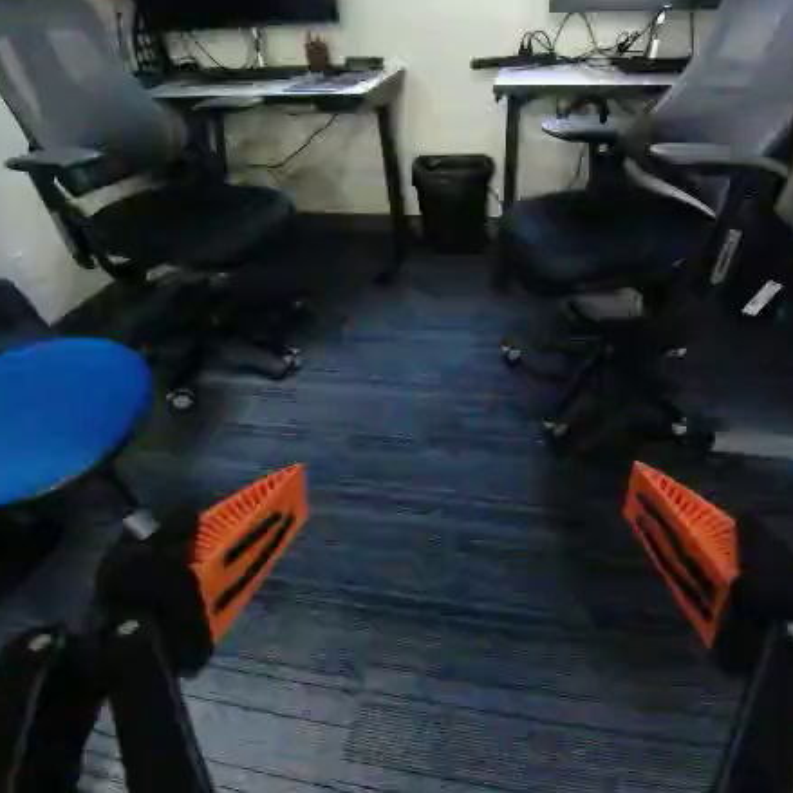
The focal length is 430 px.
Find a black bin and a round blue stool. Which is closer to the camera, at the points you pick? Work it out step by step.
Black bin: at (450, 183), depth ≈ 188.7 cm
Round blue stool: at (40, 418), depth ≈ 60.9 cm
Depths: 60.9 < 188.7
Closer: round blue stool
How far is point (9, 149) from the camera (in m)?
1.398
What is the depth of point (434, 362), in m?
1.515
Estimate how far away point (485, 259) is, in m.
2.070
